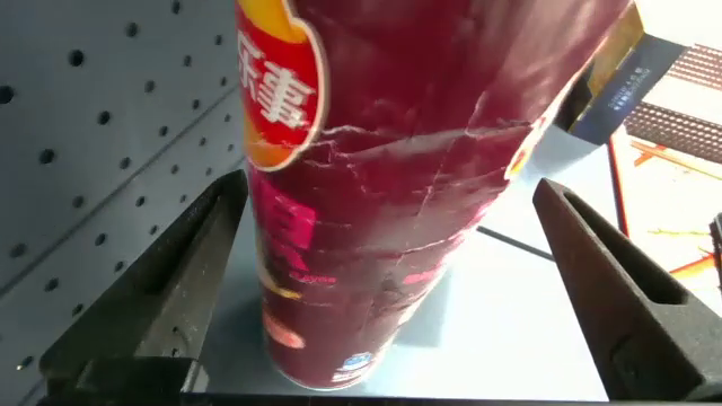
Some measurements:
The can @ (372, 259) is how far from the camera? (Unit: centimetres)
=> 9.3 cm
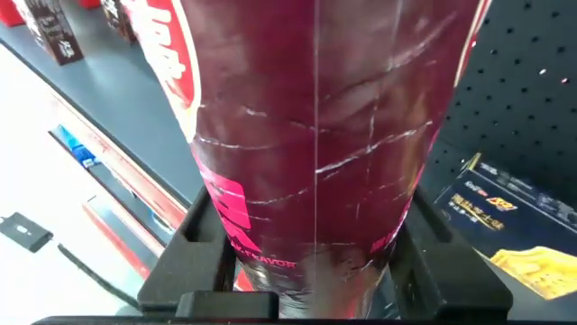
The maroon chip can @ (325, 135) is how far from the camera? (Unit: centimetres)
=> 5.2 cm
